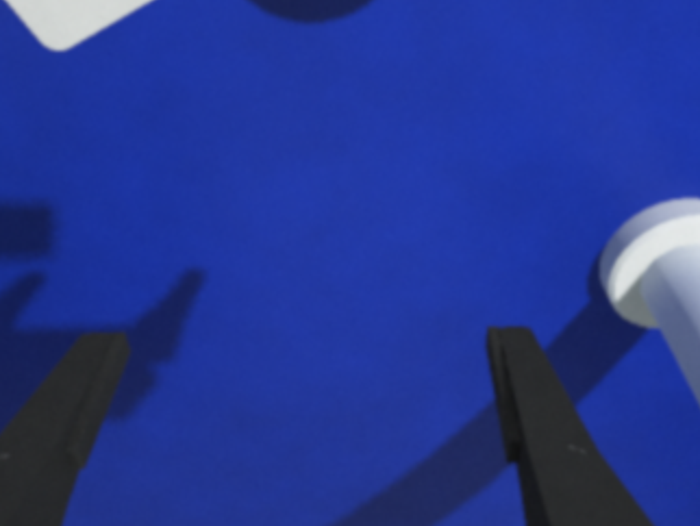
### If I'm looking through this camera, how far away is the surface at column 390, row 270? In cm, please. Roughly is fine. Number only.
44

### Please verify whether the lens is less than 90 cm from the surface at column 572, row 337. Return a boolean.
true

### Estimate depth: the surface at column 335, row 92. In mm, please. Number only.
361

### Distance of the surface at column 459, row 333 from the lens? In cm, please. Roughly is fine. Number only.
47

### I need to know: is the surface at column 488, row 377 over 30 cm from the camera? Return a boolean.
true

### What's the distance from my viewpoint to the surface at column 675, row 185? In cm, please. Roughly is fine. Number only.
40

